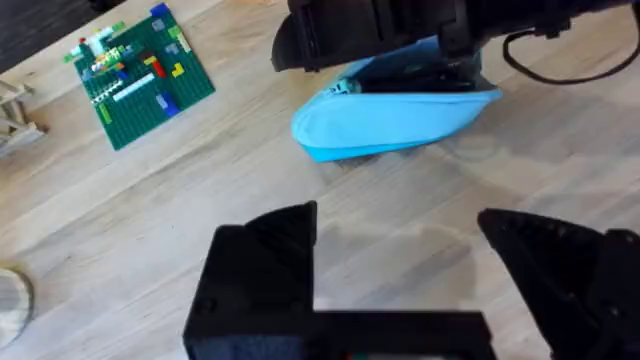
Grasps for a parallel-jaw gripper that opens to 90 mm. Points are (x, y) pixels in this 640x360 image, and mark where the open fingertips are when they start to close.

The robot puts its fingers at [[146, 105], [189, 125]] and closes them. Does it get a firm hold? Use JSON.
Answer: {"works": false, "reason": "slips"}

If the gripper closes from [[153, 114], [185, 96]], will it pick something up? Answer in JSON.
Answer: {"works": true}

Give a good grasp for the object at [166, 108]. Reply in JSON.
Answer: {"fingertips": [[156, 114], [182, 98]]}

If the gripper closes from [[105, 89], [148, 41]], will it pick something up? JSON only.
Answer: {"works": true}

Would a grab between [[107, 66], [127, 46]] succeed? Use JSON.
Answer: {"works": false, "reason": "too_narrow"}

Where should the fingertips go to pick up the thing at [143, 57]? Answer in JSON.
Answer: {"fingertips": [[103, 88], [147, 40]]}

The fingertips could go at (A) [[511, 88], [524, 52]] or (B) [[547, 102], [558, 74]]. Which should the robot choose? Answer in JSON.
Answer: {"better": "A", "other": "misses"}

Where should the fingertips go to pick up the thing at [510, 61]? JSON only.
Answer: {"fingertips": [[512, 81], [519, 58]]}

